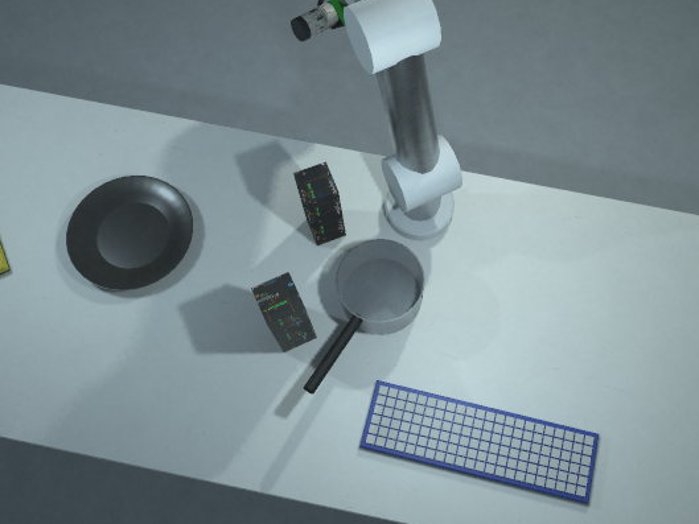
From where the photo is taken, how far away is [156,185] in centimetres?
159.2

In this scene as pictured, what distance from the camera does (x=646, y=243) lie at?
1495mm

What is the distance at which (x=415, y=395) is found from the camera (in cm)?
139.6

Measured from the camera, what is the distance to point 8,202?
1620 mm

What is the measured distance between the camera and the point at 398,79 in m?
1.20

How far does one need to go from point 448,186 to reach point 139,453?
766 mm

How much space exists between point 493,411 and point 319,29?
0.87 m

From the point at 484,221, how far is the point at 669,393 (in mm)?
506

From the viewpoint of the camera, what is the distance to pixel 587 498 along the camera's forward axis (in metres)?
1.31

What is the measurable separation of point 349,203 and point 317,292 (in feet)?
0.68

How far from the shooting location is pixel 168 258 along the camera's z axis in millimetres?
1538

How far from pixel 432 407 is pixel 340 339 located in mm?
223

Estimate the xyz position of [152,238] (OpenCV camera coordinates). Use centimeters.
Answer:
(-40.5, -4.9, 156.5)

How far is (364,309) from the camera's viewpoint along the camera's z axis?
1.48m

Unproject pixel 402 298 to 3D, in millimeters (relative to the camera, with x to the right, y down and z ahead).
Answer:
(107, 75, 1482)

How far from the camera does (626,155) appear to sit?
2.53 m

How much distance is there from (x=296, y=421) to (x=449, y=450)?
0.30 metres

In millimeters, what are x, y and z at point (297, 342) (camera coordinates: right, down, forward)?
(-99, 157, 1440)
